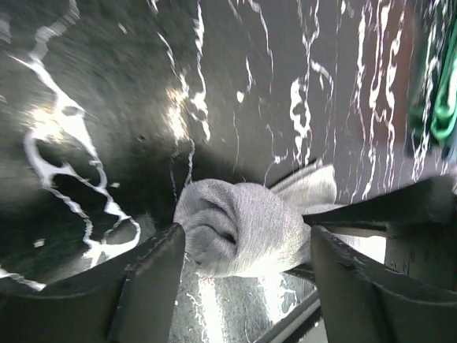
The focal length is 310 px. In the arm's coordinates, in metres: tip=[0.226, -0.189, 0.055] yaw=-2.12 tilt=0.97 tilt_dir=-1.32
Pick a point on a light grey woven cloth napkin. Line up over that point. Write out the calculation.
Light grey woven cloth napkin: at (246, 229)
Going straight down, the gripper lands at: (216, 219)
Offset right in the image ≈ 0.010 m
Offset up in the image ≈ -0.005 m
Image right, in the arm's axes = (cos(yaw), sin(yaw)) = (cos(-2.12), sin(-2.12)) = (-0.522, -0.853)
Image up, in the arm's axes = (-sin(yaw), cos(yaw)) = (0.853, -0.522)
Move = offset right × image right + offset up × image up = 0.010 × (-0.522, -0.853) + (-0.005) × (0.853, -0.522) = (-0.009, -0.006) m
New position = tip + move = (0.226, -0.189) + (-0.009, -0.006) = (0.217, -0.195) m
Distance to move = √((-0.009)² + (-0.006)²) = 0.011 m
Lined up before moving (within 0.02 m)? 0.011 < 0.02, so yes
